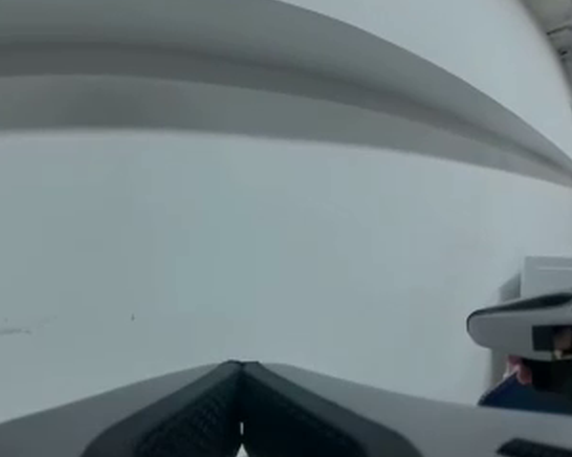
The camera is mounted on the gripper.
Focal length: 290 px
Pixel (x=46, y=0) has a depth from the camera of 23 cm.
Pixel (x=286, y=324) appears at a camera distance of 51 cm.
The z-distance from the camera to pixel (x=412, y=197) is 74 cm.
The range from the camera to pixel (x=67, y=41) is 31 cm.
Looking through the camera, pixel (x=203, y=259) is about 43 cm away.
